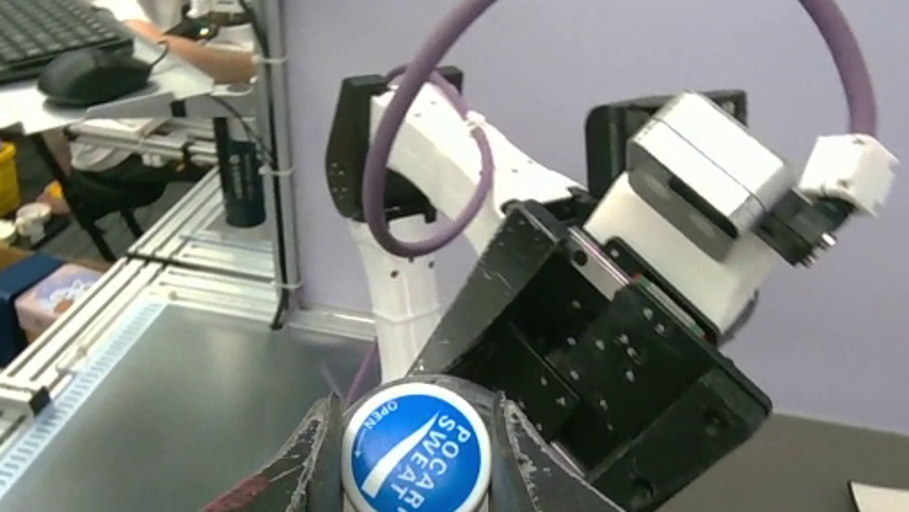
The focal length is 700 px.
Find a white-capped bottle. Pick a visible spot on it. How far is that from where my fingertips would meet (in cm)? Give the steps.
Where the fingertips would meet: at (424, 417), depth ≈ 14.9 cm
White-capped bottle: at (416, 436), depth ≈ 12.1 cm
Forward = object depth - fingertip depth = 12.1 - 14.9 = -2.8 cm
Right of the fingertips ≈ -0.1 cm
Down from the fingertips ≈ 0.0 cm
Straight-line distance = √(forward² + right² + down²) = √((-2.8)² + (-0.1)² + 0.0²) = 2.8 cm
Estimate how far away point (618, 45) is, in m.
0.719
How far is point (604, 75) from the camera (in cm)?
74.0
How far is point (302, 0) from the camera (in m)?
0.755
